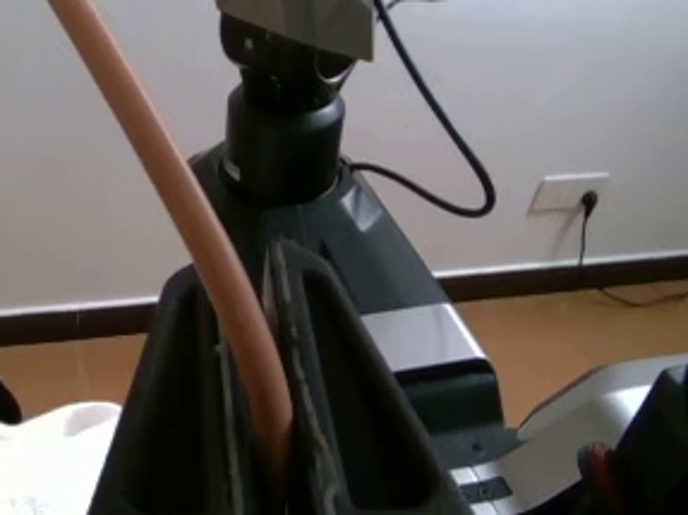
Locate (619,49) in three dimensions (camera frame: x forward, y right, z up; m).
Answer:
(1.870, 0.584, 0.450)

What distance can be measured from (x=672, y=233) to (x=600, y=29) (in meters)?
0.757

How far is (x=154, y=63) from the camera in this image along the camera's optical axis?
1.397 m

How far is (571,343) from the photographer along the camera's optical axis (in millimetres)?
2177

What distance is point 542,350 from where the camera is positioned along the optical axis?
84.25 inches

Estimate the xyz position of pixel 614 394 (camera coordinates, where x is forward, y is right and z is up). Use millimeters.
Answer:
(424, 135, -71)

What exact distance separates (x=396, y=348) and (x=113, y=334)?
1318 millimetres

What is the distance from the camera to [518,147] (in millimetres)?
1954

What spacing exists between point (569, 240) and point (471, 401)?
1816 millimetres

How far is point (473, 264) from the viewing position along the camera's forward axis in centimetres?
216.2

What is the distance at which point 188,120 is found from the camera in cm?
148.9

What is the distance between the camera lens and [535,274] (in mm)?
2239

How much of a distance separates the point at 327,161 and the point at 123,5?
0.919 metres

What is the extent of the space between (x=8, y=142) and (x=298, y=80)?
1056 millimetres

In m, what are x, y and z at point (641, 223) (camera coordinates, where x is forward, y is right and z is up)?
(2.275, 0.776, 0.082)

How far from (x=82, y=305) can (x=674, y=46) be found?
1.440 metres

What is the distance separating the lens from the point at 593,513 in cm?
38.5

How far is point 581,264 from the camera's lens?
7.512ft
